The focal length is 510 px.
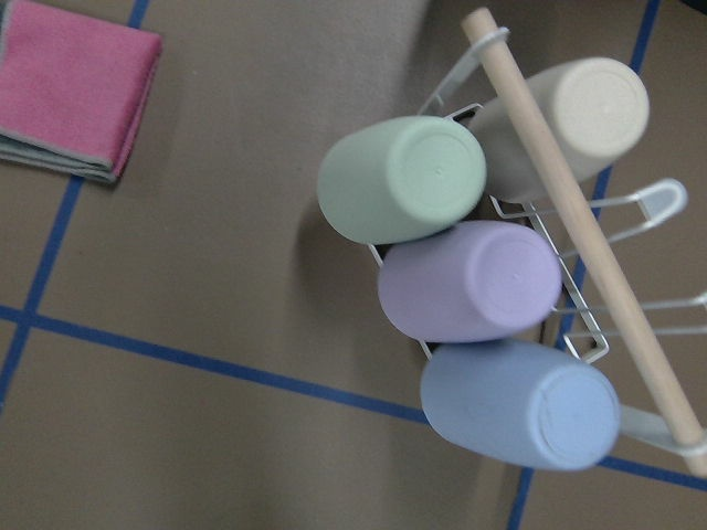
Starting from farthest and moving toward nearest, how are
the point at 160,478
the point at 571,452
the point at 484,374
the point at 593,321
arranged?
the point at 593,321
the point at 160,478
the point at 484,374
the point at 571,452

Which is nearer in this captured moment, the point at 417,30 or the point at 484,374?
the point at 484,374

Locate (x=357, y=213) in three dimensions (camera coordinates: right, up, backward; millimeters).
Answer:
(2, 29, -301)

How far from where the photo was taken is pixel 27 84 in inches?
14.59

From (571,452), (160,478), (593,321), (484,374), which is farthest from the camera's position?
(593,321)

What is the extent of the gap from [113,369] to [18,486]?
10.5cm

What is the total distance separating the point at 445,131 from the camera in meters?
0.265

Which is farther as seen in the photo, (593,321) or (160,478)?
(593,321)

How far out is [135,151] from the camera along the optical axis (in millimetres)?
387

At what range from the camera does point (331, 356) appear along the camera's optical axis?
0.393 meters

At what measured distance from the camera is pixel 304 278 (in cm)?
39.4

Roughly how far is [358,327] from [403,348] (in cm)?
3.9

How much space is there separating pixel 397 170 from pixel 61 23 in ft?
0.965

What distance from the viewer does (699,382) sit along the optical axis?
43.4cm

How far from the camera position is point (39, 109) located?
1.213 feet

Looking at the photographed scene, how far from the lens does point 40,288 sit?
1.229ft

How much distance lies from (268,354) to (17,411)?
0.183 metres

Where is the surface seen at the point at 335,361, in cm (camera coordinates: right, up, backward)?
(-1.4, -7.6, -39.4)

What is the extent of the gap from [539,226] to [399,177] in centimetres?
21.2

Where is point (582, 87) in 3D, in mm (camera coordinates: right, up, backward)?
(123, 94, -273)

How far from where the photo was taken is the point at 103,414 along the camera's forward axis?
1.222 feet

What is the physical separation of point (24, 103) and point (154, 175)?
10.2 centimetres

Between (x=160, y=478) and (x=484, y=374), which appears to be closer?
(x=484, y=374)
